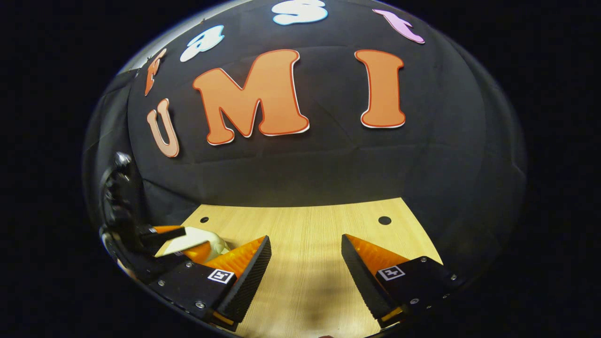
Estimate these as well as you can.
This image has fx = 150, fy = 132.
In this image, the depth of the point at (281, 126) is roughly forty-three centimetres.
The point at (241, 119) lies at roughly forty-two centimetres from the camera.
The range from the camera to the point at (298, 213) is sixty-five centimetres.
The vector from the point at (305, 280) to the point at (281, 126) has a length of fifty-three centimetres.
The point at (335, 182) and the point at (318, 75) are forty-two centimetres apart.
Depth-wise, of the point at (305, 280) and the point at (231, 114), the nearer is the point at (305, 280).
Looking at the point at (335, 182) and the point at (318, 75), what sits nearer the lens is the point at (318, 75).
Measured point to point, the point at (231, 114) and the point at (298, 213) are fifty-two centimetres apart.
